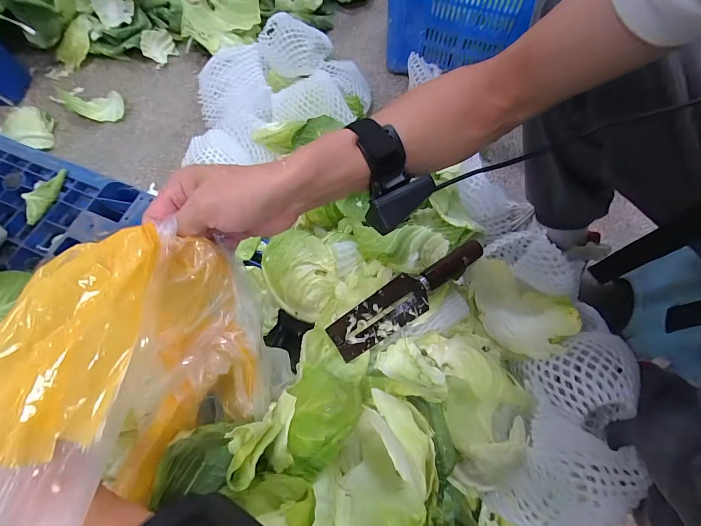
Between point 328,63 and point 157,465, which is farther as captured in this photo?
point 328,63

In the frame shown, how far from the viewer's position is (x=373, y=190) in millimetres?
310

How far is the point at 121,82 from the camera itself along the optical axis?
88.2cm

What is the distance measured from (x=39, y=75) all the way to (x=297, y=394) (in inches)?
46.27

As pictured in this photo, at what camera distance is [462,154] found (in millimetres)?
338

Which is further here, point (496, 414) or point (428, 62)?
point (428, 62)

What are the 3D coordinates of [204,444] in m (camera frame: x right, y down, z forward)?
(-0.159, 0.197, 0.358)

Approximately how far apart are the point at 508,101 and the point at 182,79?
2.925 ft

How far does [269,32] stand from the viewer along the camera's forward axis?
2.562ft

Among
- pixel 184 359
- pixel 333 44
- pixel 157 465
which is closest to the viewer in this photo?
pixel 184 359

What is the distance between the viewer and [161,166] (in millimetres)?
775

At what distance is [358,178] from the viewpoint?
293 mm

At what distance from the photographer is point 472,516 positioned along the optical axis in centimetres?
46.2

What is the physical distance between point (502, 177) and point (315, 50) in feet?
1.792

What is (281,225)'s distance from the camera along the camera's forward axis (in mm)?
284

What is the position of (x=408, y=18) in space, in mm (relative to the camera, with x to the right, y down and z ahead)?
(127, -537, 727)

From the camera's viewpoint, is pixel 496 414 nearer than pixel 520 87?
No

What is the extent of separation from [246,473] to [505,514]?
30.9 cm

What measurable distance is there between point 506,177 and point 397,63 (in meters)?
0.401

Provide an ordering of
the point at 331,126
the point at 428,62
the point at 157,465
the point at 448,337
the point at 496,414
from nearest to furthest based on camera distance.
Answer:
the point at 157,465
the point at 496,414
the point at 448,337
the point at 331,126
the point at 428,62

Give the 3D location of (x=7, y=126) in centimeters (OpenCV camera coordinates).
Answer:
(-80.6, -32.1, 77.8)

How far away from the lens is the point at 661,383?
1.414ft

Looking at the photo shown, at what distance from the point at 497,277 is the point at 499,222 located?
15.8cm
